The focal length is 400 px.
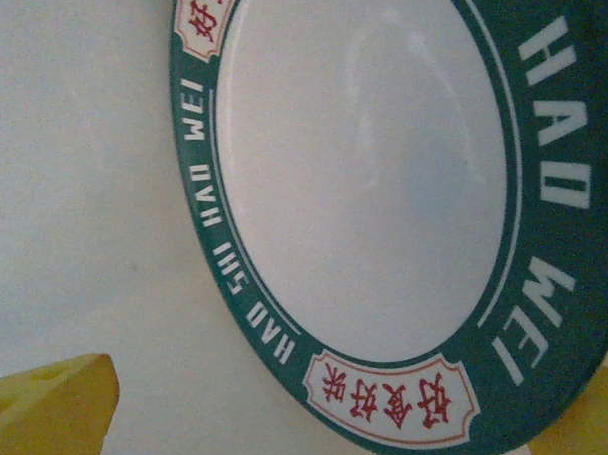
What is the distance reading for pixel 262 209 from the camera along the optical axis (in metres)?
0.169

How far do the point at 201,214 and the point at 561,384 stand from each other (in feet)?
0.466

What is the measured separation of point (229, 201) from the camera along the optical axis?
173mm

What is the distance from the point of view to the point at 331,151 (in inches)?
5.82

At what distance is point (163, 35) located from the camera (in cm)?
16.5

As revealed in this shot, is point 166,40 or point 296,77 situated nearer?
point 296,77

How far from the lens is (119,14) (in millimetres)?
150

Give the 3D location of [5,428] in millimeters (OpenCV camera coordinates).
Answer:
(-47, 32, 63)

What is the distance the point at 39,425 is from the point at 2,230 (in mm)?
103

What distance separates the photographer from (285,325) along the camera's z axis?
0.162 m

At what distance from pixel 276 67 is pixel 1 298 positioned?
0.131m

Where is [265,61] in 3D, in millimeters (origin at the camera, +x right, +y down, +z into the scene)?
(-14, -62, 148)

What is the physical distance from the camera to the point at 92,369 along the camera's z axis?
85 millimetres

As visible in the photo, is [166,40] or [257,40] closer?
[257,40]

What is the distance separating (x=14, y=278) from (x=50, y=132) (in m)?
0.056

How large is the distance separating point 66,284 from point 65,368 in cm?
8.8

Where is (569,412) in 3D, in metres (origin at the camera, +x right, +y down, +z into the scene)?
(0.050, 0.035, 0.074)

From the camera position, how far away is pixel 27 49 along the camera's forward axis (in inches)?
5.28

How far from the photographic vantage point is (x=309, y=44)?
137mm

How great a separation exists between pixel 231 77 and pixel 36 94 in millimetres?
70
